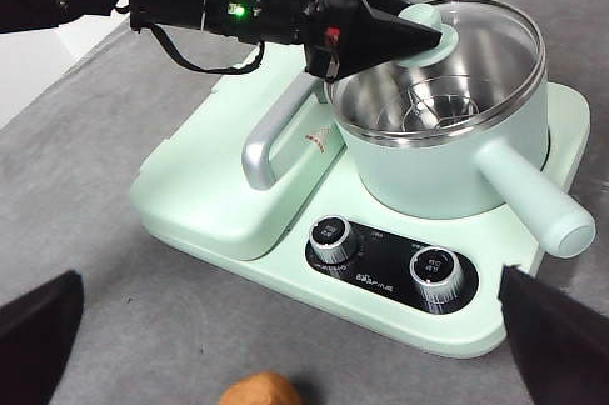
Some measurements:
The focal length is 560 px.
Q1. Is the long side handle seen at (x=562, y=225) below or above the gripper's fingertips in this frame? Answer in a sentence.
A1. The long side handle seen at (x=562, y=225) appears above the gripper's fingertips in the frame.

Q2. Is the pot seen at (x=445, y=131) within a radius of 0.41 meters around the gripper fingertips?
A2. yes

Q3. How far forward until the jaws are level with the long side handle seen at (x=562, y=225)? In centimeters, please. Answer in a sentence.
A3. Counting only the direction the gripper points, the long side handle seen at (x=562, y=225) is ahead of the jaw tips by 17.2 centimeters.

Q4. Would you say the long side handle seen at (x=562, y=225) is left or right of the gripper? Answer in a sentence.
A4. The lateral correction needed for the long side handle seen at (x=562, y=225) is to the right.

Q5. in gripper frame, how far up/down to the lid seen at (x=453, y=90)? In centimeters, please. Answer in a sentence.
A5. The up/down move of the end effector in its own frame that lines it up with the lid seen at (x=453, y=90) is 4.0 centimeters down.

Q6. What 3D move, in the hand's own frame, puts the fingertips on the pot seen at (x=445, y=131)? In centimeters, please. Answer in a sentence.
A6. In the end effector's own frame, reaching the pot seen at (x=445, y=131) takes a move of 10.0 centimeters right, 4.7 centimeters down and 23.9 centimeters forward.

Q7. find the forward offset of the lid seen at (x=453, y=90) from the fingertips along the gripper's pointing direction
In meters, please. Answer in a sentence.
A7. In the gripper's forward direction, the gap from the tips to the lid seen at (x=453, y=90) measures 0.314 meters.

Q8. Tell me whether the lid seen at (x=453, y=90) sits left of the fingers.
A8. no

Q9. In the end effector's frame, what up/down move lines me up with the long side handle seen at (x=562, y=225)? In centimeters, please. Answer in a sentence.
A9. The up/down offset of the long side handle seen at (x=562, y=225) from the tool axis, in the gripper frame, is 7.9 centimeters down.

